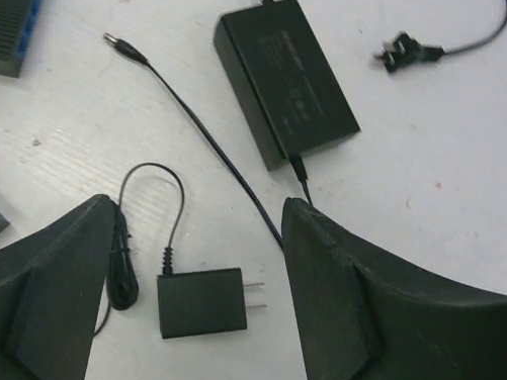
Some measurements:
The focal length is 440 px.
After a vertical flip of this frame, where would the plug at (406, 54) appear: left or right?
right
If the gripper and the power adapter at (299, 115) were listed in the camera's left-to-right order, would the power adapter come first?
no
To crop the plug out of the photo while keeping the power adapter, which edge should you trim from: bottom or top?
top
From this camera angle, which side of the plug should you search to find the power adapter: right or left?
left
